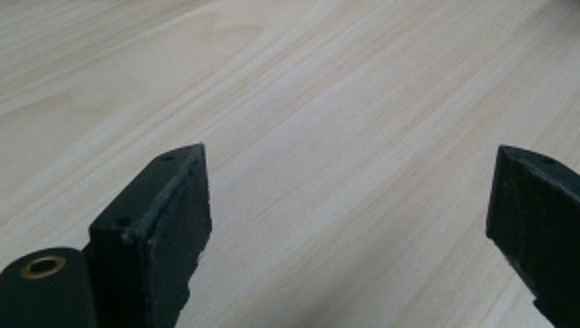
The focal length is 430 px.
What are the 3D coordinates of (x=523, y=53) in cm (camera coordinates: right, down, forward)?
(12.1, -5.7, 21.6)

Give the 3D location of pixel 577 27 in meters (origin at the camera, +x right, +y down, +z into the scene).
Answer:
(0.162, -0.077, 0.232)

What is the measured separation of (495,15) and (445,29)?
36 millimetres

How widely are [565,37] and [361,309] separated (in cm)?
19.2

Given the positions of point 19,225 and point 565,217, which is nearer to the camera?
point 565,217

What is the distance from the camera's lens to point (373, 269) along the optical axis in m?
0.15

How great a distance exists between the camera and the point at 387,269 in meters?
0.15

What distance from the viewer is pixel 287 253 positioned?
150 mm

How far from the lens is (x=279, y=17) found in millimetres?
212

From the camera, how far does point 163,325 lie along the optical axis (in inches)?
2.78

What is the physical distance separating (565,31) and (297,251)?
198 mm

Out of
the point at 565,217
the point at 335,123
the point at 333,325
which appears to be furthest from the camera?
the point at 335,123

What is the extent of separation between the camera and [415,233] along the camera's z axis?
158 millimetres

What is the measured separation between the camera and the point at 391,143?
17.8cm

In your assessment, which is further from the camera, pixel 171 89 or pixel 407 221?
pixel 171 89

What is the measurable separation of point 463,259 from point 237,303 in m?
0.08

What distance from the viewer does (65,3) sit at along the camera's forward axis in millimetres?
204

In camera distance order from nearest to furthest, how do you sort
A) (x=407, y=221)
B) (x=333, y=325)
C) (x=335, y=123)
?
(x=333, y=325)
(x=407, y=221)
(x=335, y=123)

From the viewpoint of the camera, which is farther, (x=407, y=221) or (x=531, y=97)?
(x=531, y=97)

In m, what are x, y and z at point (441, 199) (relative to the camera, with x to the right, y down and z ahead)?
(0.059, 0.014, 0.166)

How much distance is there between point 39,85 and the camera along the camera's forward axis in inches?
7.01

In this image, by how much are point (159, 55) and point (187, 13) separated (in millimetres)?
30
